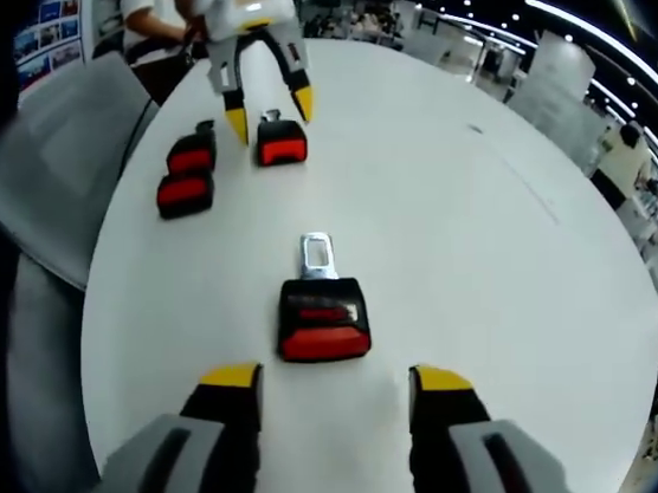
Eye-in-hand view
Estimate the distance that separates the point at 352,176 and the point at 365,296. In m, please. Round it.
The distance is about 0.13 metres.
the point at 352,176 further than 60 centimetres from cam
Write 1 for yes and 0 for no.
0
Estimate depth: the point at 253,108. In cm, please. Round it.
I'd estimate 35 centimetres.
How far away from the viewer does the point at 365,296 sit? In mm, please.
169 millimetres from the camera.
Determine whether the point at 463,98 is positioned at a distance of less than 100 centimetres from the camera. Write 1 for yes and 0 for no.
1
